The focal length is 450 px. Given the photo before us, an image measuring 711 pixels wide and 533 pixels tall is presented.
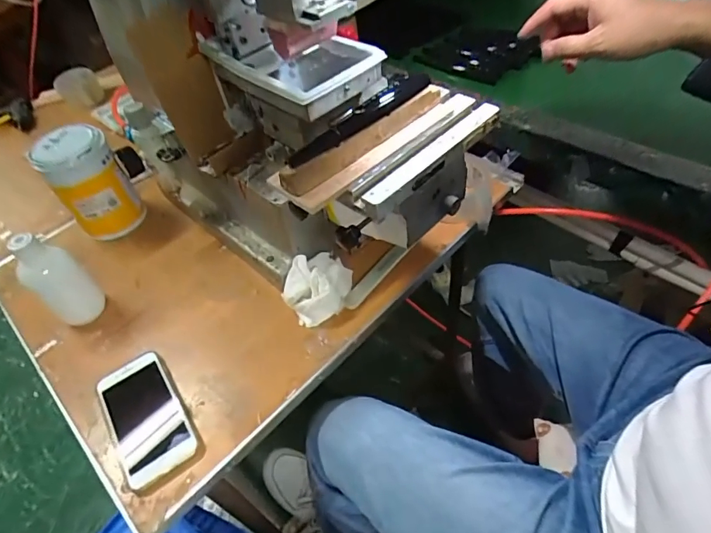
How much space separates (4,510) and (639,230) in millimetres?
1546

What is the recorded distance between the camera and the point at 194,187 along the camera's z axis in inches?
27.53

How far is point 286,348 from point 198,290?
16.6 centimetres

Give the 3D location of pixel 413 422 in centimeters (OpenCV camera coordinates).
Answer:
(6.8, 18.4, 52.5)

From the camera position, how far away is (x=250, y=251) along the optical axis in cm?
63.0

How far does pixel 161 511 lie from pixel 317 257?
334 millimetres

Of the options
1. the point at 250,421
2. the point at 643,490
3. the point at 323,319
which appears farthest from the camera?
the point at 323,319

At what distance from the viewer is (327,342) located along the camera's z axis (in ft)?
1.851

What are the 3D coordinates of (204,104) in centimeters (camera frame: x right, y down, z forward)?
(-20.0, -21.5, 59.0)

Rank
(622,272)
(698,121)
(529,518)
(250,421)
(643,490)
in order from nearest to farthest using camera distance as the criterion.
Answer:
(643,490)
(529,518)
(250,421)
(698,121)
(622,272)

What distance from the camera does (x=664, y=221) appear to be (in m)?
0.641

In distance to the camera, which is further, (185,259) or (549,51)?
(185,259)

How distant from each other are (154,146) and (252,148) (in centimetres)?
13.4

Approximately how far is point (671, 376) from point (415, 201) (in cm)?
36.6

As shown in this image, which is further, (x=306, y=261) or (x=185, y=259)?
(x=185, y=259)

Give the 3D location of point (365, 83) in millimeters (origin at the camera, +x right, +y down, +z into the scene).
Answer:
(11, -206, 501)

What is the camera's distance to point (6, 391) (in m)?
1.333

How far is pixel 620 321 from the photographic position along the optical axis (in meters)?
0.590

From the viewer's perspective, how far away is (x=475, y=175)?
0.680 m

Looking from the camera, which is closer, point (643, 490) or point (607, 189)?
point (643, 490)

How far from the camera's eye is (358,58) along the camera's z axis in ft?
1.652

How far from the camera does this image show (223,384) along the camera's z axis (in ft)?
1.763

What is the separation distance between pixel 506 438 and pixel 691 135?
70.7 cm
